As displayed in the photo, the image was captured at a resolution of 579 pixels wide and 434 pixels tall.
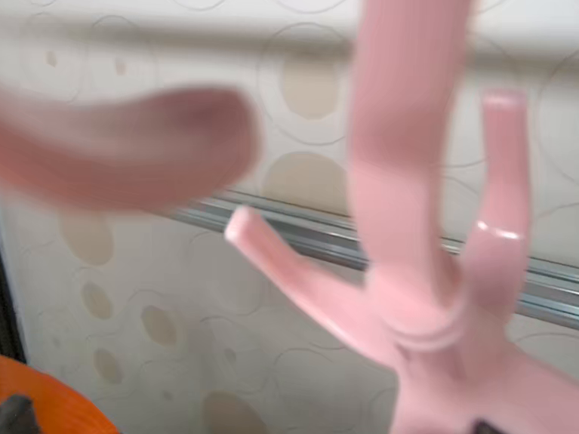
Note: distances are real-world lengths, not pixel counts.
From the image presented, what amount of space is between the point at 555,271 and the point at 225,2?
0.33m

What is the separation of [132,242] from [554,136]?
0.47 m

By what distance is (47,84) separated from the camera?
580mm

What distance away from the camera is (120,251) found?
25.80 inches

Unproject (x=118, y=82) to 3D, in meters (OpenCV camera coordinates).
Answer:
(-0.190, -0.139, 0.527)

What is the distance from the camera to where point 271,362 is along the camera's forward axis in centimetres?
62.0

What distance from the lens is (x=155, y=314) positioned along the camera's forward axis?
2.232 feet

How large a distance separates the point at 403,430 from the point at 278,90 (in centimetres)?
37.0

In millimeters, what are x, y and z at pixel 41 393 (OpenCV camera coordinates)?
(-137, 89, 283)

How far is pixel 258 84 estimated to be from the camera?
455mm

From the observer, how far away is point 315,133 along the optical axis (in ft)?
1.50

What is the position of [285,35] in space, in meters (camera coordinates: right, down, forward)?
(-0.004, -0.147, 0.421)

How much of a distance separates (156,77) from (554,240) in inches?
14.81

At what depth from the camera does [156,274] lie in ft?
2.11

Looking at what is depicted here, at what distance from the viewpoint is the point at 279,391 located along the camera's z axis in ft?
2.08

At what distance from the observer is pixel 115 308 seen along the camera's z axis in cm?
71.3
